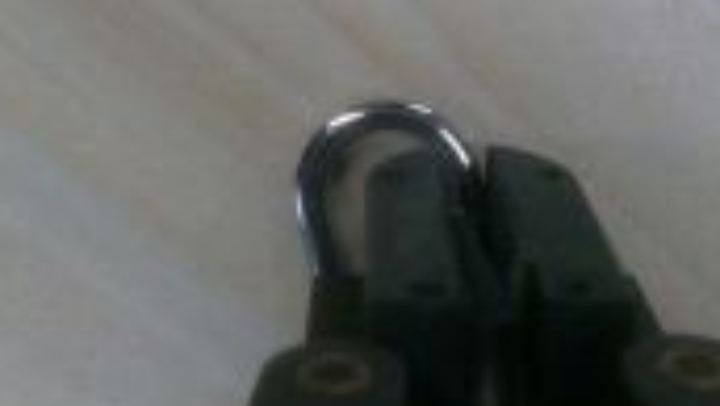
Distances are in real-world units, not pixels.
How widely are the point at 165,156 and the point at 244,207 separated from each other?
11 millimetres

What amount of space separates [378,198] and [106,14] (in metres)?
0.04

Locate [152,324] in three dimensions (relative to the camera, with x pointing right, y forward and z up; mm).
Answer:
(-26, 115, -15)

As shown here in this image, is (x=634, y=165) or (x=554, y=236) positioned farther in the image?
(x=634, y=165)

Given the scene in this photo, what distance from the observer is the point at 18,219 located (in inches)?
4.48

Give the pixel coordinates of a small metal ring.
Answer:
[349, 136]

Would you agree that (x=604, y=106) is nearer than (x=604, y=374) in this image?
No

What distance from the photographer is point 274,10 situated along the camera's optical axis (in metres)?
0.11

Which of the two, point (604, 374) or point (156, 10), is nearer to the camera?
point (604, 374)

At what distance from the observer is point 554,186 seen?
0.09m

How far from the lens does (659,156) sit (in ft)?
0.35

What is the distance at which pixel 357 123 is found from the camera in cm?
10.7

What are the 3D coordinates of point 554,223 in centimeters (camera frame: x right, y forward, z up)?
(1.7, 8.0, -0.2)

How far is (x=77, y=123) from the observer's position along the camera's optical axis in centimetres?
11.1

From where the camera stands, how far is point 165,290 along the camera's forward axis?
0.374 feet

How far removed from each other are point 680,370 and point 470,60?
0.05 metres

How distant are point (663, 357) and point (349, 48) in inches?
2.10

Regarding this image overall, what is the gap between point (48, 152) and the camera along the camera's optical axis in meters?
0.11
